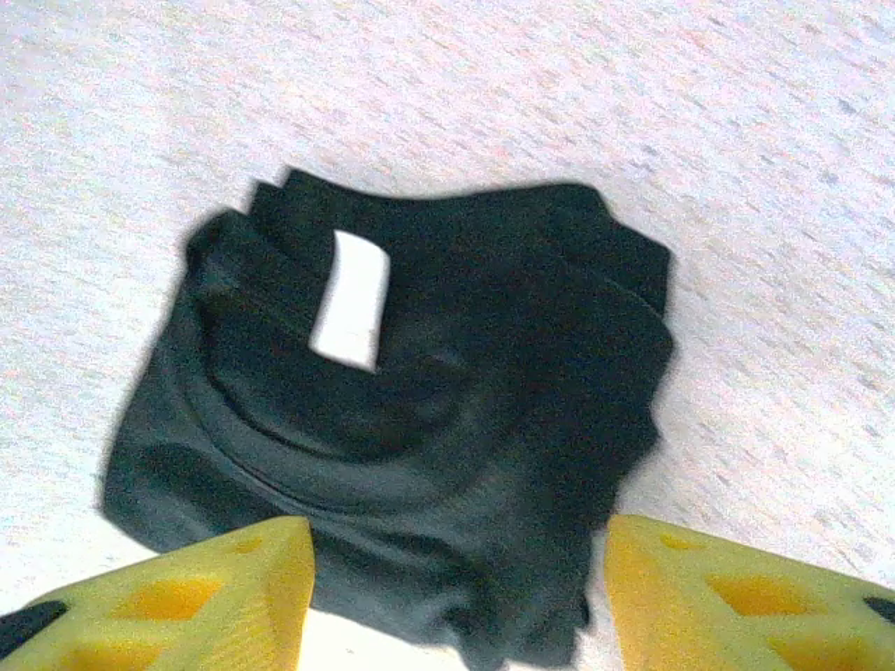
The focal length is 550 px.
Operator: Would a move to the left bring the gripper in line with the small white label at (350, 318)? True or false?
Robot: true
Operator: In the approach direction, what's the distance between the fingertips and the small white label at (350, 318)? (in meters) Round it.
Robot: 0.12
